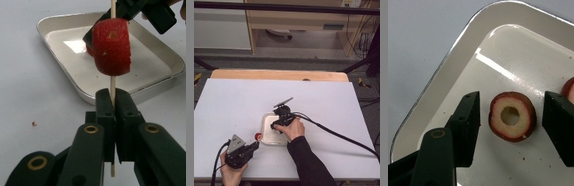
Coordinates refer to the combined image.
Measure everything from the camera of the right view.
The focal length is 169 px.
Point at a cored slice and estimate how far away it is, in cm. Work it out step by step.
Position in the image: (512, 116)
Edges: (512, 91), (512, 141)
Span in pixels = 141 - 91 = 50 px
True span ≈ 2.8 cm
Depth = focal length * true span / span in pixels = 169 * 2.8 / 50 = 9.5 cm
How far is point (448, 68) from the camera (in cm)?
12.3
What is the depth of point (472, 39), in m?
0.126
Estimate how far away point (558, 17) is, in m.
0.103
